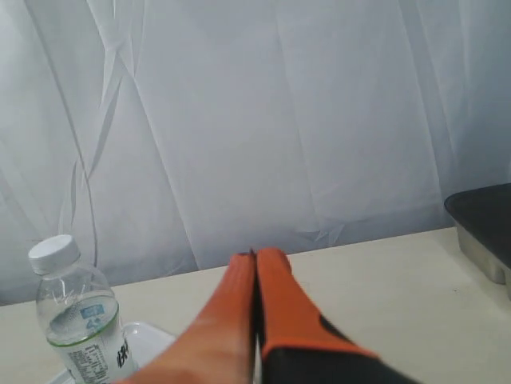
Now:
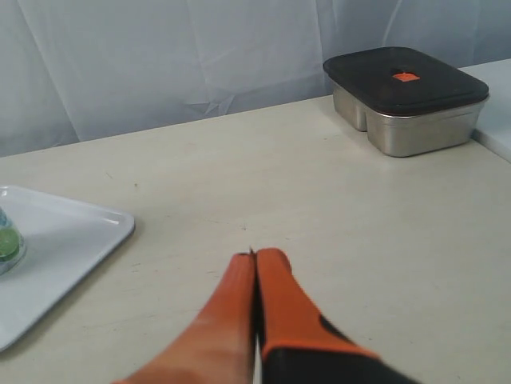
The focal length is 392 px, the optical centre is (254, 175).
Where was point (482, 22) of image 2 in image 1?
out of view
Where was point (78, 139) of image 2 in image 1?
[196, 264]
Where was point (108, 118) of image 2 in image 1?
[223, 245]
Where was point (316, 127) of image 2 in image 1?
[441, 272]
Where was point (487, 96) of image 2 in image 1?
out of view
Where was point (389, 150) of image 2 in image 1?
out of view
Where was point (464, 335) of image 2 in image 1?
out of view
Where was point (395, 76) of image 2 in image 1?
out of view
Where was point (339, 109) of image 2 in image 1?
[466, 250]
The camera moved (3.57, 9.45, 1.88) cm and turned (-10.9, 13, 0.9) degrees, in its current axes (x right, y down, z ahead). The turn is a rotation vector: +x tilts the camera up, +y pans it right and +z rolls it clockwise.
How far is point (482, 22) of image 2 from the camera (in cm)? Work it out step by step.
In image 1: out of view, so can't triangulate
Depth by eye ≈ 71.6 cm
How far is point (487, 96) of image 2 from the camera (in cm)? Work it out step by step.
In image 1: out of view, so can't triangulate
Depth by eye ≈ 47.4 cm
